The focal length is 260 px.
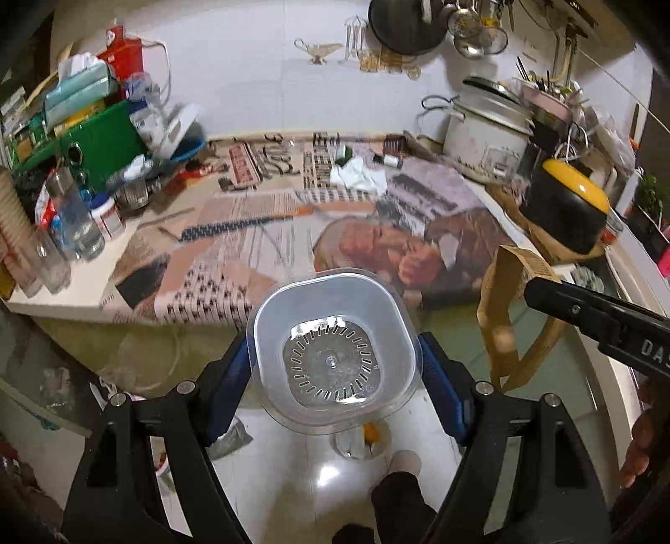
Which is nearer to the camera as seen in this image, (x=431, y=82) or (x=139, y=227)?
(x=139, y=227)

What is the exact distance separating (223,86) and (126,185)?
1.259ft

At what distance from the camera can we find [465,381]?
73mm

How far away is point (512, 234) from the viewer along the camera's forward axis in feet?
1.50

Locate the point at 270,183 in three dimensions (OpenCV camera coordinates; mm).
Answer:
(-137, -182, 509)

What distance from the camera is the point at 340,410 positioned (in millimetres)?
110

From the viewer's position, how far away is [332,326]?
120mm

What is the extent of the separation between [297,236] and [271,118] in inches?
17.92

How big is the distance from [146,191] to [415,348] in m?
0.53

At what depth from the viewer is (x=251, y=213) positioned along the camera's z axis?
1.414 feet

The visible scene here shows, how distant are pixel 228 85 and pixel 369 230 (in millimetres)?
565

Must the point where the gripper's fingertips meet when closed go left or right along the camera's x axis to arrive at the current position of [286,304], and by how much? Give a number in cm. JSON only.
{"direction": "left", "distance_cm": 2.3}

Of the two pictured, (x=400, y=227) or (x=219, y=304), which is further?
(x=400, y=227)

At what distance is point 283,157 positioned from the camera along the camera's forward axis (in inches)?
23.80

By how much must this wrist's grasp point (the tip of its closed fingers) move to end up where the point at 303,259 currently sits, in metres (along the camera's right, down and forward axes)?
(-0.046, -0.050, 0.232)

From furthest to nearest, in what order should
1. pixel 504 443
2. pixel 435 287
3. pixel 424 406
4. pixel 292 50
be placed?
1. pixel 424 406
2. pixel 292 50
3. pixel 435 287
4. pixel 504 443

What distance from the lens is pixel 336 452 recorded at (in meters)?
0.77

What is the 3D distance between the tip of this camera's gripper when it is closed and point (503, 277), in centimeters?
13.5

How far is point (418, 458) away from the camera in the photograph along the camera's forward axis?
0.75m

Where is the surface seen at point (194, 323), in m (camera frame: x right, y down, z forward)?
(-0.192, 0.073, 0.307)

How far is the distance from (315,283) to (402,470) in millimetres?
976

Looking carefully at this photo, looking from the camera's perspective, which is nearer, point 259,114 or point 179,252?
point 179,252

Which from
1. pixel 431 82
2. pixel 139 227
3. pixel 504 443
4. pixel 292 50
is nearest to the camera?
pixel 504 443

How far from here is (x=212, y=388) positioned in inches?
2.84

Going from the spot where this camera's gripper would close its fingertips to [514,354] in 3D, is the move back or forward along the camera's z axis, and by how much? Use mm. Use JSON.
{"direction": "forward", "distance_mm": 23}

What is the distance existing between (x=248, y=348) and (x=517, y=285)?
185 millimetres

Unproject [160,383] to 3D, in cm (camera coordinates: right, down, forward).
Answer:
(-51.0, 32.9, 56.5)
